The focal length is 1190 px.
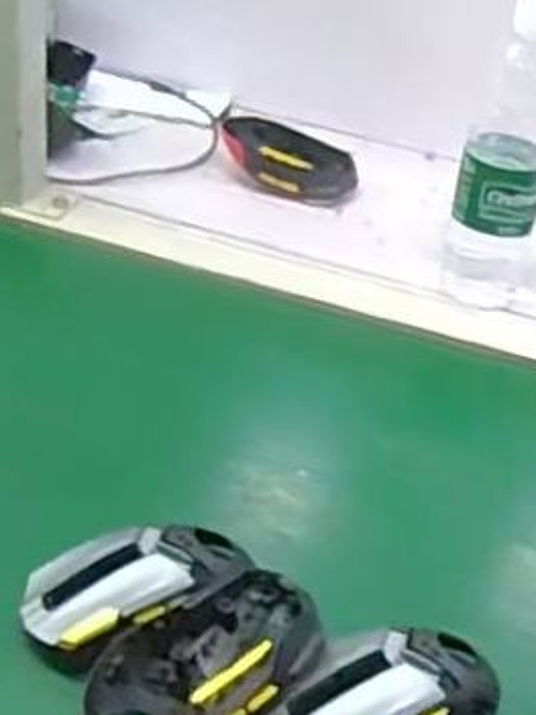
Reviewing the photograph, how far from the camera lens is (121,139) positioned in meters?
1.03

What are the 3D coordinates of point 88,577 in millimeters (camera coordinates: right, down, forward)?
(-88, 108, 617)

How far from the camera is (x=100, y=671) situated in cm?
58.0

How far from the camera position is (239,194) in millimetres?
949

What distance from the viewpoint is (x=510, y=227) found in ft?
2.69

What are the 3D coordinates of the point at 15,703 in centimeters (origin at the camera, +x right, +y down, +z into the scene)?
(-20.0, 27.5, 101.0)

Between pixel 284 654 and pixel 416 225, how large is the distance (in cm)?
47.2

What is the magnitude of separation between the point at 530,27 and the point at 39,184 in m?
0.38

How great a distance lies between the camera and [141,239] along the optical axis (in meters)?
0.91

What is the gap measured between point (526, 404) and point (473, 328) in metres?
0.07

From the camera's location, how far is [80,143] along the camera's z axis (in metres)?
1.01

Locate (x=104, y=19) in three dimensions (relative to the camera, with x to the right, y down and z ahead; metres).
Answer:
(-0.142, -0.296, 1.042)

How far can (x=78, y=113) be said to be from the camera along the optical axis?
3.369ft

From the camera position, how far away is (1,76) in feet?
2.78

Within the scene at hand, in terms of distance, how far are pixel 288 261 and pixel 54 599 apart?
36.8 cm

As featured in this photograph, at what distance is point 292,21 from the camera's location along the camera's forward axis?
42.44 inches
